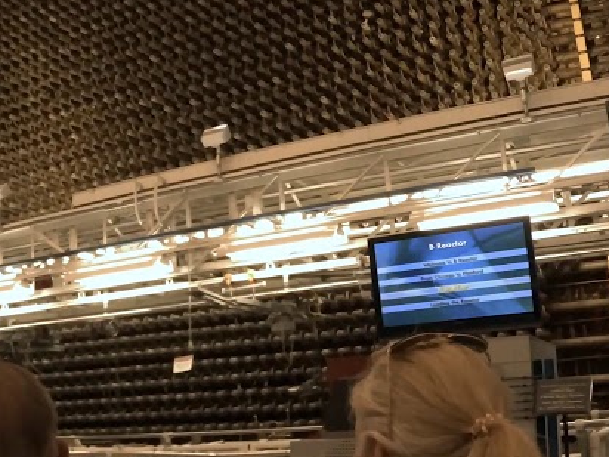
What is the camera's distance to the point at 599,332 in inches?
292

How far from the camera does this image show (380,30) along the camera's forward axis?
8994mm

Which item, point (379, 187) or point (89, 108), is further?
point (89, 108)

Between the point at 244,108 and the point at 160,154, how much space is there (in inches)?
43.3

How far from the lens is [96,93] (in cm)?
1068

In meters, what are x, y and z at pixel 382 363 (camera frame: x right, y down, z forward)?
(0.10, 0.17, 1.25)

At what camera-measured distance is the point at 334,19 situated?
30.4 feet

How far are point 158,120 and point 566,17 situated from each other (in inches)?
162

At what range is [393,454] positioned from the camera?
116cm

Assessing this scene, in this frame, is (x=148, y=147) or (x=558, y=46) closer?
(x=558, y=46)

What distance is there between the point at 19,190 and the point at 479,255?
7.74 m

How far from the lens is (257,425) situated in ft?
27.0

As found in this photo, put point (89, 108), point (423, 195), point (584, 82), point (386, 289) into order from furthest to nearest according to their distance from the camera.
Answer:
point (89, 108) → point (584, 82) → point (423, 195) → point (386, 289)

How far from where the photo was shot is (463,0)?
8.57 meters

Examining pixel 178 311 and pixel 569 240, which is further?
pixel 178 311

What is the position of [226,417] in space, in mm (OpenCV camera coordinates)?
(-708, 1711, 8506)

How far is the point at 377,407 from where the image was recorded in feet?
3.96

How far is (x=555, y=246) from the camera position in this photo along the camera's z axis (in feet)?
23.3

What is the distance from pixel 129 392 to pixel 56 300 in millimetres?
1379

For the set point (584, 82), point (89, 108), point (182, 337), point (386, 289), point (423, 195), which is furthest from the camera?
point (89, 108)

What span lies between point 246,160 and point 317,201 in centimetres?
131

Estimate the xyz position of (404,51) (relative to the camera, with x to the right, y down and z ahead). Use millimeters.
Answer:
(824, -1521, 8815)

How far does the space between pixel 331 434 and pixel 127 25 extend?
305 inches
